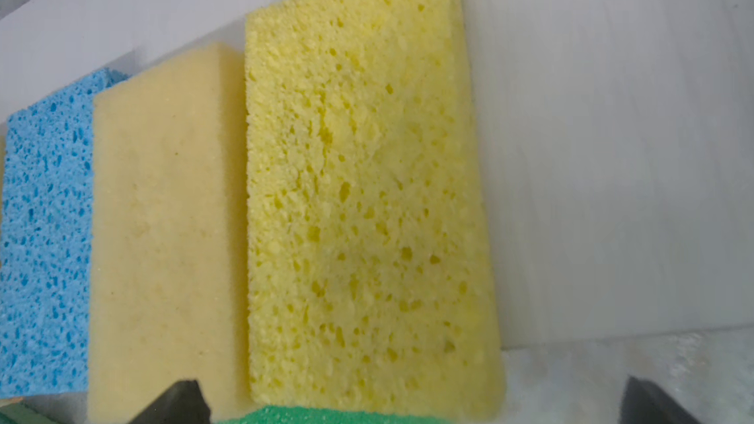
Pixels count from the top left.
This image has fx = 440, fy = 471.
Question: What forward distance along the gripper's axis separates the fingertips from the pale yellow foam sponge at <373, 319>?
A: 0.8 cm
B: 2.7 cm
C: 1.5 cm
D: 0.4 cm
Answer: B

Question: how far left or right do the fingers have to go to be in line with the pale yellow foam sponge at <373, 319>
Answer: Left by 0.9 cm.

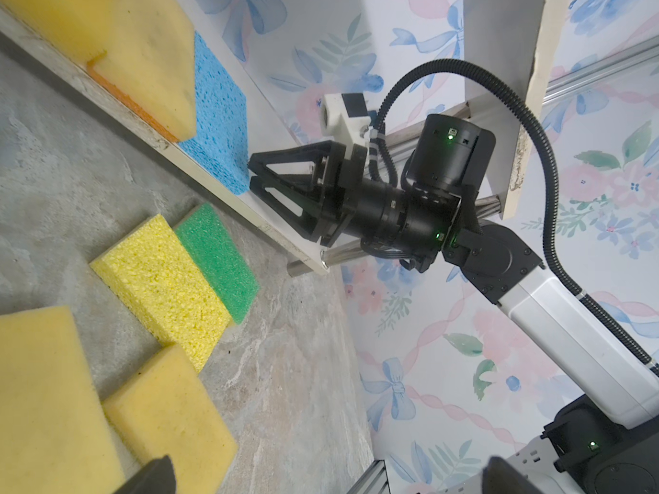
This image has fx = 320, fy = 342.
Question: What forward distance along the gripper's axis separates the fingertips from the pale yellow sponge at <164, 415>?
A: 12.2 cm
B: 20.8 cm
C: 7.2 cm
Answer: A

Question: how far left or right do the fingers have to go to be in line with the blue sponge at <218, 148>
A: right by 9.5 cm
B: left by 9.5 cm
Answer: B

